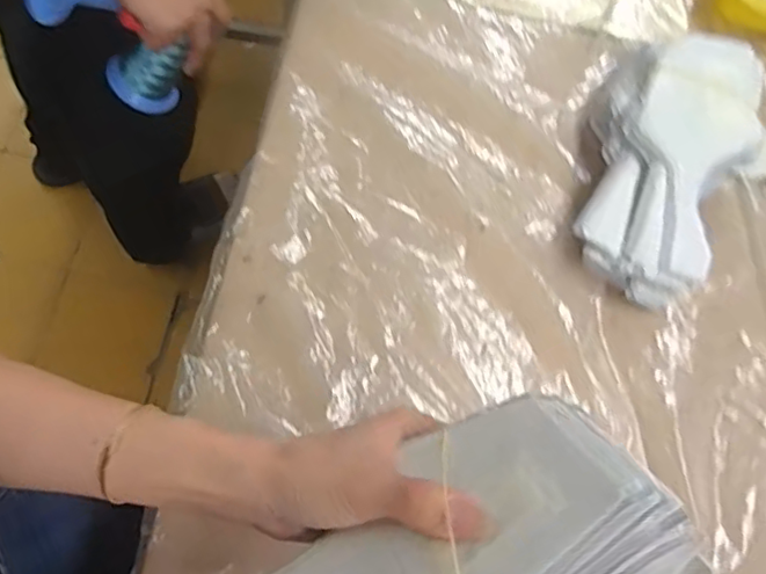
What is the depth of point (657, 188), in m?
0.467
